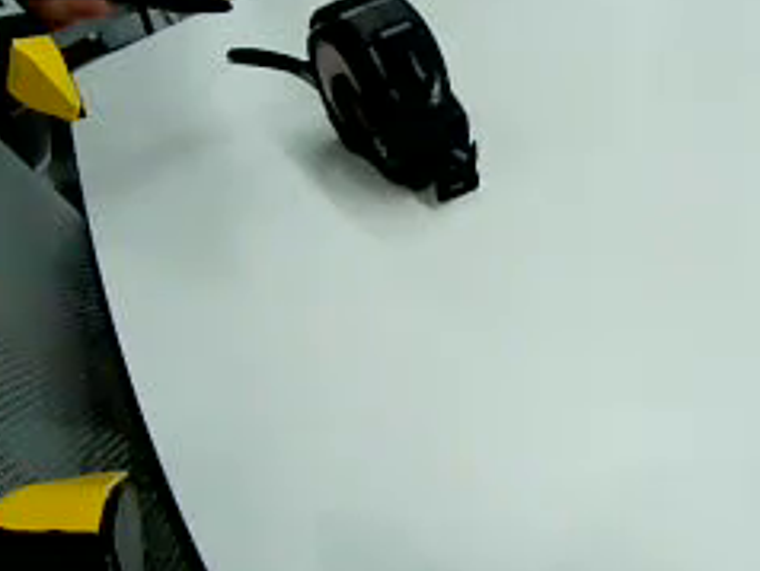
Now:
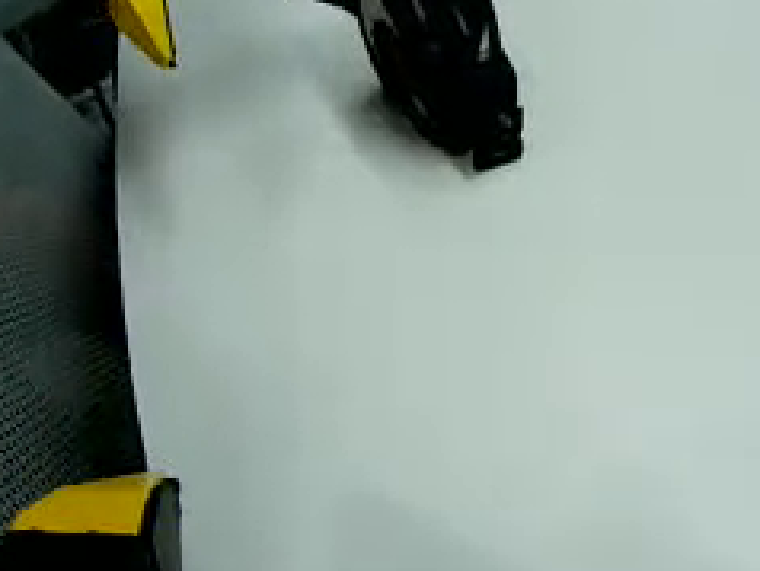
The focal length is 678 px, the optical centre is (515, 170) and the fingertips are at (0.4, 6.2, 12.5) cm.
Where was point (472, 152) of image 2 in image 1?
[433, 185]
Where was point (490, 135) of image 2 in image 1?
[447, 170]
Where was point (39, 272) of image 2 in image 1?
[35, 341]
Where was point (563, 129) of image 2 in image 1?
[516, 160]
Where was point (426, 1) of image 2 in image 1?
[383, 52]
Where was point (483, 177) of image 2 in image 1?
[445, 207]
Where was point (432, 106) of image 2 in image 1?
[392, 148]
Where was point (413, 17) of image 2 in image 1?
[372, 68]
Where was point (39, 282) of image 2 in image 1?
[35, 345]
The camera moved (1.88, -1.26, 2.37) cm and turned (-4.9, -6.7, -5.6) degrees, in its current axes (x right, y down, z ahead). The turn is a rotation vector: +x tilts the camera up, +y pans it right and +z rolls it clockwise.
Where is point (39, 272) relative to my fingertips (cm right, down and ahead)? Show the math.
Match in image 1: (35, 341)
Lens distortion: too large to triangulate
Depth: about 23.5 cm
Right of the camera: about -20.3 cm
Down from the camera: about 4.4 cm
From the fingertips = (right, down, depth) - fingertips = (-20.3, 4.4, 23.5) - (0.4, 6.2, 12.5) = (-20.7, -1.8, 11.0) cm
Between the fingers? no
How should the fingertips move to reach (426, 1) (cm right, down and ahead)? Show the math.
Match in image 1: (383, 52)
Lens distortion: small
Corrected for the turn = (383, 52) rotated by (4.9, 6.7, 5.6) degrees = (477, -15)
Disparity in x = 477 - 426 = 51 px
Pixels from centre = 477 - 515 = -38 px
Depth = (focal length * move right - pixels from centre * move ahead) / disparity = (678 * 1.88 - (-38) * 2.37) / 51 = (1274.64 - (-90.06)) / 51 = 1364.7 / 51 = 26.8 cm
Right of the camera: about -3.6 cm
Down from the camera: about -6.8 cm
From the fingertips = (right, down, depth) - fingertips = (-3.6, -6.8, 26.8) - (0.4, 6.2, 12.5) = (-4.0, -13.0, 14.3) cm
Between the fingers? no
